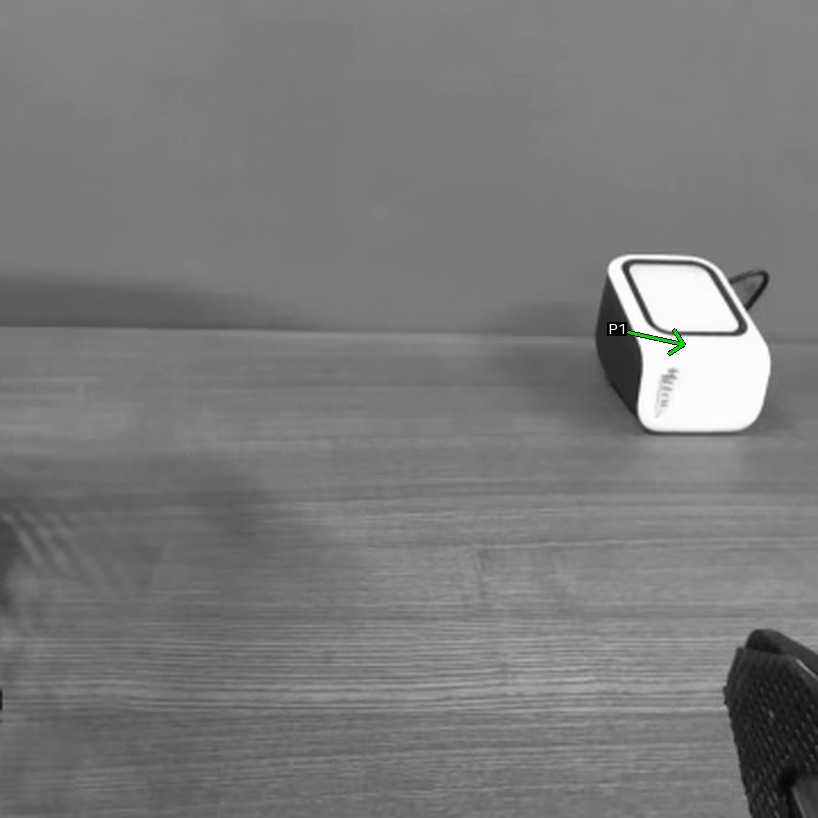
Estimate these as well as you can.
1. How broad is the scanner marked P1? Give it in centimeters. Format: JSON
{"estimate_cm": 11.5}
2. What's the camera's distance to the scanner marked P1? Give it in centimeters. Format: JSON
{"estimate_cm": 47.8}
